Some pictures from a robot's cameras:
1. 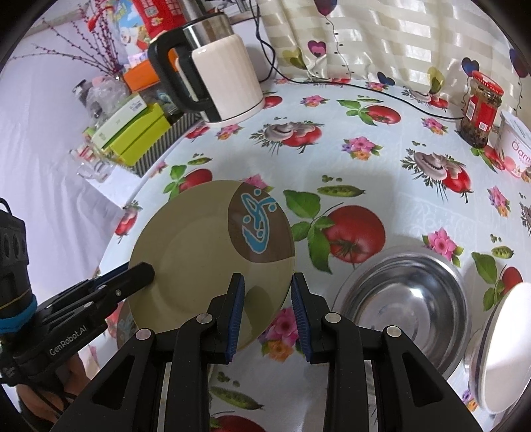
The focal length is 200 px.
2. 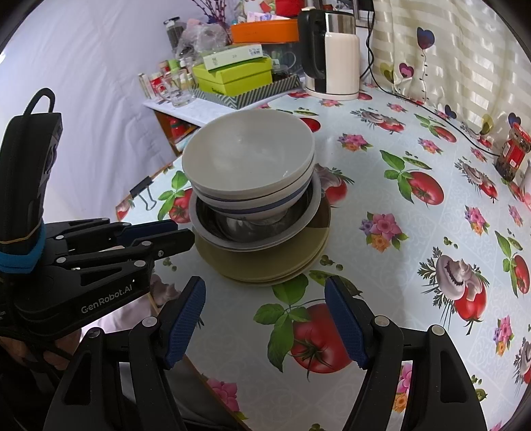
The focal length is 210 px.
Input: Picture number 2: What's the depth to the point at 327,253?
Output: 21.1 centimetres
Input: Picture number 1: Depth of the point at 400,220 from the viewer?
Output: 18.6 centimetres
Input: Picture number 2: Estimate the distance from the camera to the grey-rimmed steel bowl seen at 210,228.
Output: 18.8 centimetres
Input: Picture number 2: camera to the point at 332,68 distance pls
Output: 37.5 centimetres
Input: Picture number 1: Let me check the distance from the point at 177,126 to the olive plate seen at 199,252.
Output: 39.0 centimetres
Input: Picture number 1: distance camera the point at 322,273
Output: 18.7 centimetres
